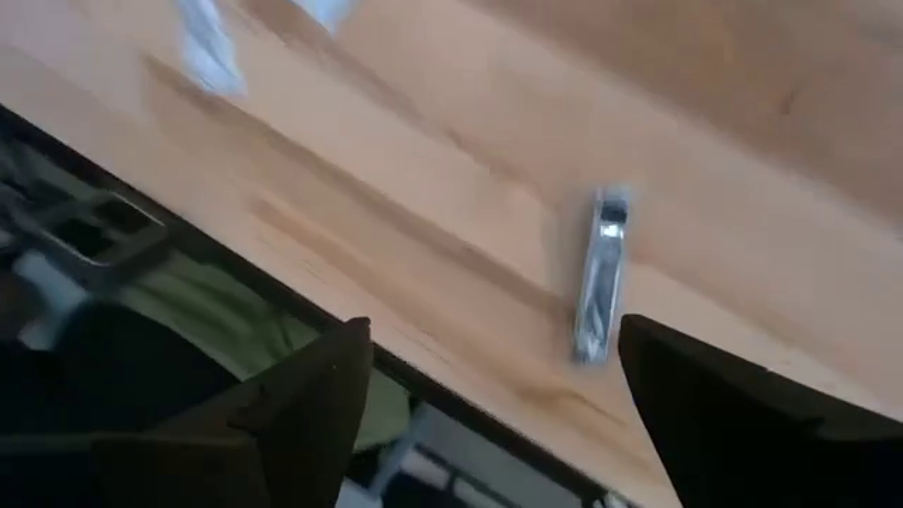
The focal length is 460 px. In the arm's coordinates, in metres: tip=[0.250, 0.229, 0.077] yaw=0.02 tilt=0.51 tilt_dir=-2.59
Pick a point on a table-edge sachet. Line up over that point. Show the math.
Table-edge sachet: at (603, 275)
Going straight down, the gripper lands at: (586, 189)
Gap right in the picture ~ 0.013 m
Gap up in the picture ~ -0.032 m
Picture right, in the arm's axes = (cos(yaw), sin(yaw)) = (cos(0.02), sin(0.02)) = (1.000, 0.020)
Picture up, in the arm's axes = (-sin(yaw), cos(yaw)) = (-0.020, 1.000)
Move = gap right * picture right + gap up * picture up = 0.013 * (1.000, 0.020) + (-0.032) * (-0.020, 1.000) = (0.014, -0.032) m
Target = tip + move = (0.250, 0.229) + (0.014, -0.032) = (0.264, 0.197) m
Length of the move = sqrt(0.014**2 + (-0.032)**2) = 0.035 m
Lined up to begin with (within 0.02 m)? 0.035 >= 0.02, so no
